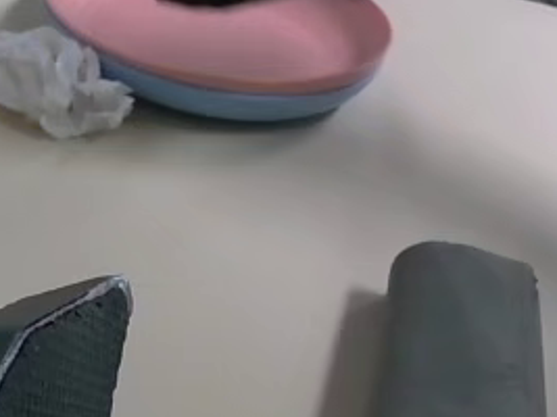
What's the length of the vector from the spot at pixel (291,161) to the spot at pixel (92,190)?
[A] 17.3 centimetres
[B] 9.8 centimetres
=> [B] 9.8 centimetres
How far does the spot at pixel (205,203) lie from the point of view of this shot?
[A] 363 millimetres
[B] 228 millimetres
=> [A] 363 millimetres
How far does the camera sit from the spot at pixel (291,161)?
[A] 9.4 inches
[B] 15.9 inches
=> [B] 15.9 inches
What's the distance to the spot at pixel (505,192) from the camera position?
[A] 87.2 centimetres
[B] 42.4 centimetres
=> [B] 42.4 centimetres
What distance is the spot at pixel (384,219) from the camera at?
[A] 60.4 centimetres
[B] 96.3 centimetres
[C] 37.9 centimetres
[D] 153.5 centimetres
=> [C] 37.9 centimetres
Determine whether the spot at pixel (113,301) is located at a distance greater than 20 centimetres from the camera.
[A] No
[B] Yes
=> [A] No
